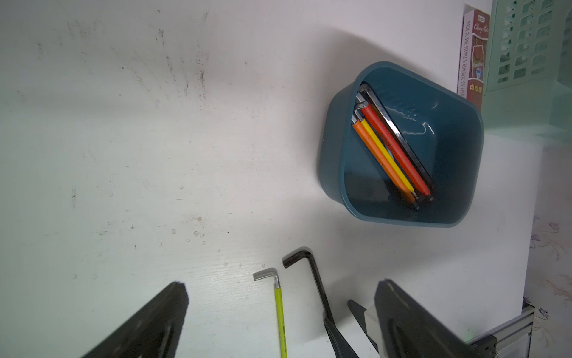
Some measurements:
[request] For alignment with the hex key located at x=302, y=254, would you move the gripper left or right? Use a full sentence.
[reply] With the gripper as reference, the hex key located at x=302, y=254 sits to the right.
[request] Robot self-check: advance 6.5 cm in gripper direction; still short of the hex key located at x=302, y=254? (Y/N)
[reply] Y
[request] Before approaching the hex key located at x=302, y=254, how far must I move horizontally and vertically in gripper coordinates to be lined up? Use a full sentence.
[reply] The alignment correction needed for the hex key located at x=302, y=254 in the tool frame is 2.7 cm to the right and 12.2 cm down.
